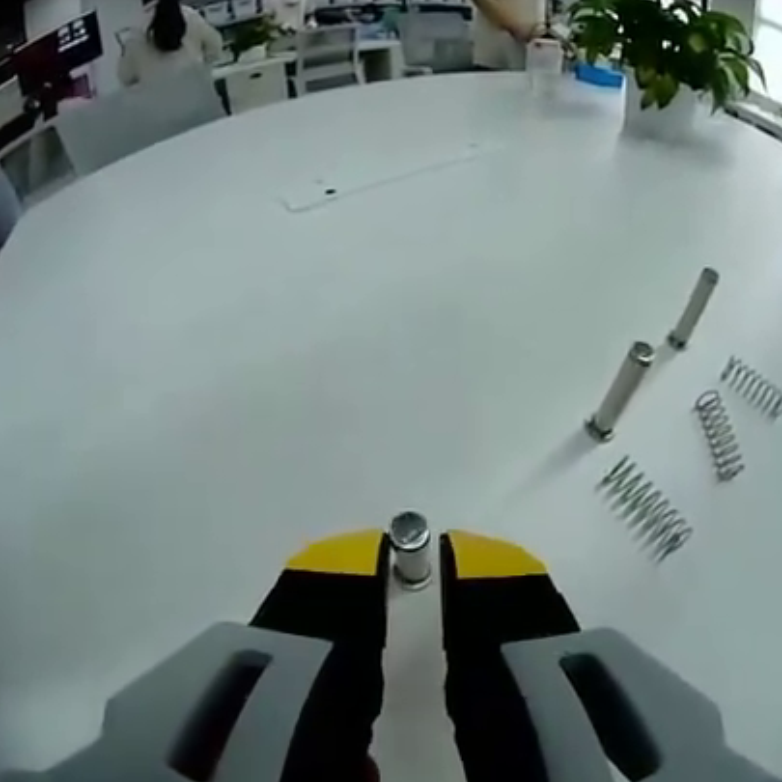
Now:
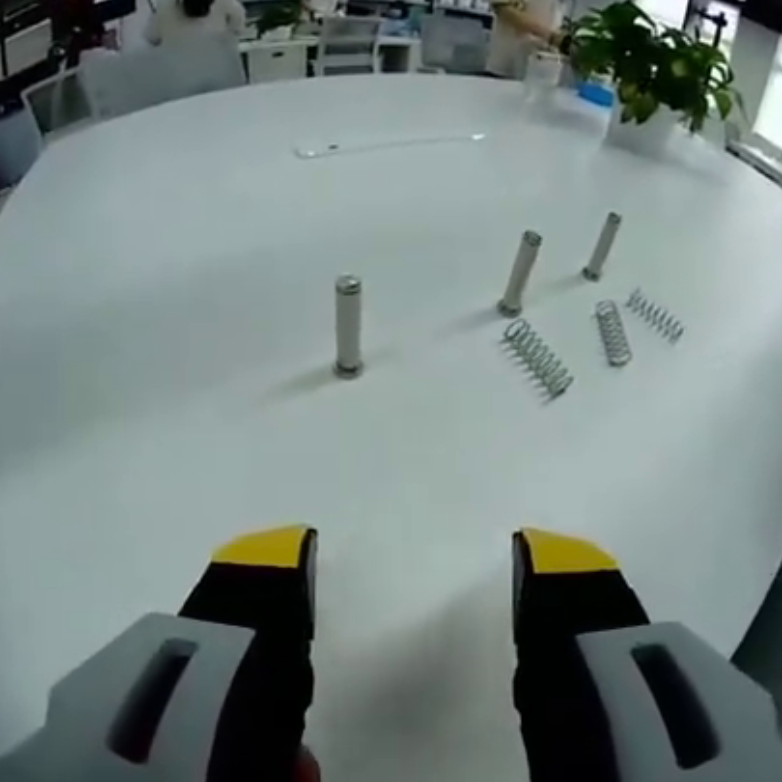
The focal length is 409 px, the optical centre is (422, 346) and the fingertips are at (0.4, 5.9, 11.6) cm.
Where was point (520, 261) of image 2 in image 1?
[621, 382]
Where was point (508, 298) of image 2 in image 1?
[601, 419]
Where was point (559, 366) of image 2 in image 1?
[669, 507]
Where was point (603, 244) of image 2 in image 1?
[694, 307]
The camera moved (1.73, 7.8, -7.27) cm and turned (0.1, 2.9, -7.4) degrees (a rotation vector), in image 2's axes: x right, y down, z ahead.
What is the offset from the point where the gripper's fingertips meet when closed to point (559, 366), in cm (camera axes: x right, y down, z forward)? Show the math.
Same point in image 1: (669, 507)
Lens distortion: too large to triangulate
Estimated depth ≈ 23.9 cm
Right of the camera ≈ 8.4 cm
Down from the camera ≈ 1.3 cm
From the fingertips = (right, down, depth) − fingertips = (8.4, 1.3, 23.9) − (0.4, 5.9, 11.6) = (8.0, -4.6, 12.3) cm
Between the fingers? no
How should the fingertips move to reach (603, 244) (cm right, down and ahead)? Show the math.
Same point in image 1: (694, 307)
Lens distortion: too large to triangulate
Estimated depth ≈ 29.2 cm
Right of the camera ≈ 14.3 cm
Down from the camera ≈ -8.0 cm
From the fingertips = (right, down, depth) − fingertips = (14.3, -8.0, 29.2) − (0.4, 5.9, 11.6) = (13.9, -13.9, 17.6) cm
Between the fingers? no
